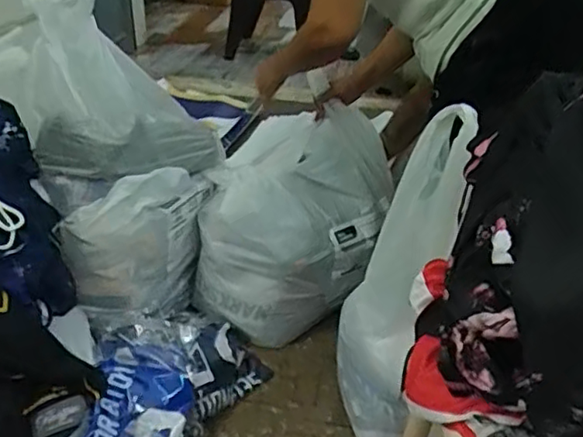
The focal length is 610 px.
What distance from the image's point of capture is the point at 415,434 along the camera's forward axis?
994 mm

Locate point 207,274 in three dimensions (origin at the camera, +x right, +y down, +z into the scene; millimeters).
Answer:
(-189, 126, 1370)

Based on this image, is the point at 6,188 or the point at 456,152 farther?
the point at 6,188

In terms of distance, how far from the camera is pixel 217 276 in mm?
1354

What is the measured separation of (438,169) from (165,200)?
1.830ft

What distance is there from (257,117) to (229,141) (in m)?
0.15

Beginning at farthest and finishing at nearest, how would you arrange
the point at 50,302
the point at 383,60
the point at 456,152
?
the point at 383,60, the point at 50,302, the point at 456,152

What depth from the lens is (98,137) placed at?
116.9cm

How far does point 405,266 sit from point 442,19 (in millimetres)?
425

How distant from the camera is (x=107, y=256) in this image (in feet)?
3.95

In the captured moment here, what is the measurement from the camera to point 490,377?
60.1 cm

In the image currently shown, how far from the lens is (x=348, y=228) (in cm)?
133.9

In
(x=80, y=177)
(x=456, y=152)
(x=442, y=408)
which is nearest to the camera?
(x=442, y=408)

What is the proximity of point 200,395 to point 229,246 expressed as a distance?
0.32m

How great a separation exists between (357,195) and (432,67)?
0.36m

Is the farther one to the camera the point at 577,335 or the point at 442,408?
the point at 442,408

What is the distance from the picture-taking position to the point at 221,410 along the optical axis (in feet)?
3.98

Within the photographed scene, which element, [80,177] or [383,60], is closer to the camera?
[80,177]

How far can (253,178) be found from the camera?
133.7 centimetres

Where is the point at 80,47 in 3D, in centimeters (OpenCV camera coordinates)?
(-39.1, -31.6, 112.8)

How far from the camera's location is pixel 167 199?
49.53 inches

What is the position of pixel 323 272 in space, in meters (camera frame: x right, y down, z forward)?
(0.071, 0.119, 1.343)

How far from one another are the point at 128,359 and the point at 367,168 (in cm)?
65.2
